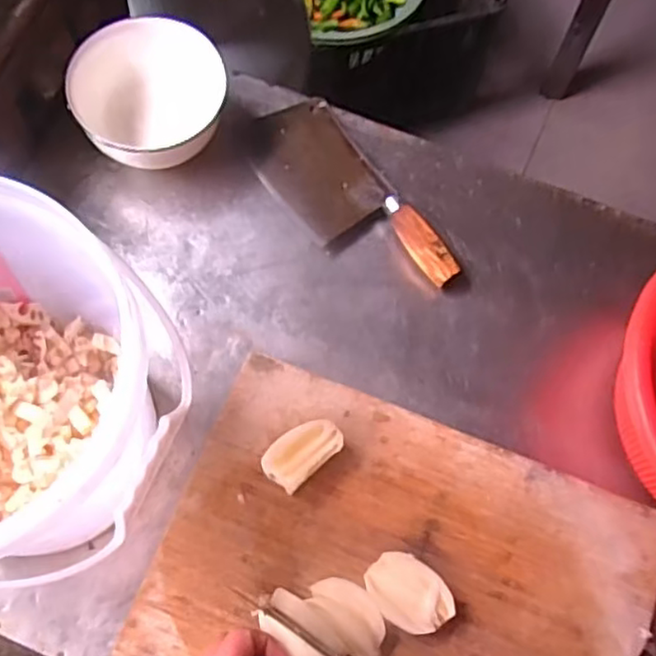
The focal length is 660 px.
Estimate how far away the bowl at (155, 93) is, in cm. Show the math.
Opposite edges: (64, 90), (228, 90)
Real span ≈ 16.2 cm
Apparent span = 228 − 64 = 164 px
Distance = focal length × real span / apparent span = 660 × 16.2 / 164 = 65.2 cm
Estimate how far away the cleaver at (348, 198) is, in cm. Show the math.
Opposite edges: (285, 107), (440, 289)
Real span ≈ 23.7 cm
Apparent span = √((440 − 285)² + (289 − 107)²) = 239 px
Distance = focal length × real span / apparent span = 660 × 23.7 / 239 = 65.4 cm
